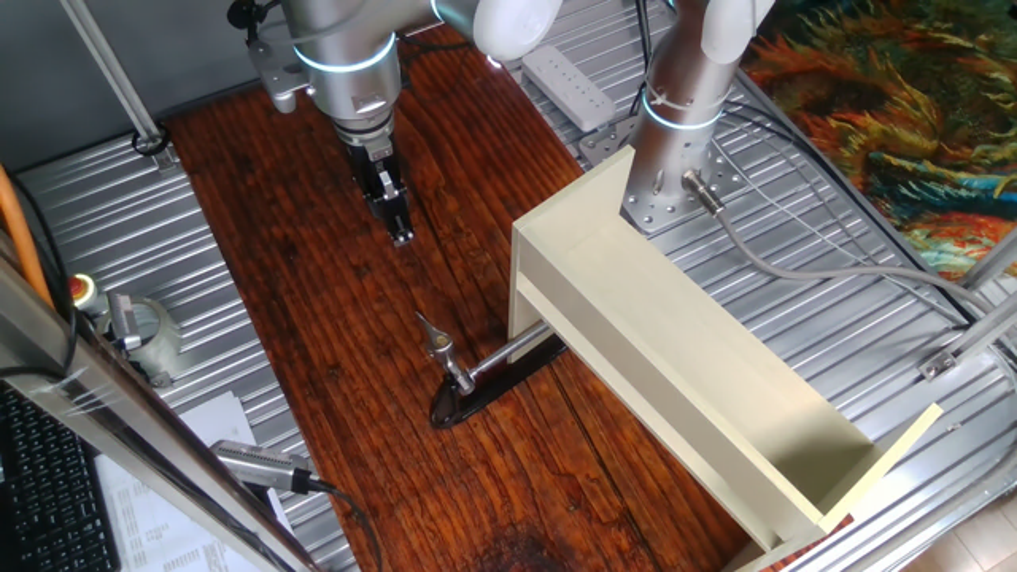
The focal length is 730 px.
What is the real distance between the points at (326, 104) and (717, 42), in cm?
51.9
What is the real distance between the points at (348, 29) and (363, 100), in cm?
9.2
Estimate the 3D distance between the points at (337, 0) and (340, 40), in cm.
4.3
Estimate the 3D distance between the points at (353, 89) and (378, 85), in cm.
2.7
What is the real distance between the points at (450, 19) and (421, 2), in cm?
3.3
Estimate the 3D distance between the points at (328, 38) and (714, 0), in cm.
49.3
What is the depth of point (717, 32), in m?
0.937
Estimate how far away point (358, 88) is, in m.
0.733
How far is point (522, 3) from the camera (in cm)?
64.1
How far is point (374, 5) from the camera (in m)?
0.665
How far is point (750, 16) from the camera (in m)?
0.942
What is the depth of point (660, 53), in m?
1.046
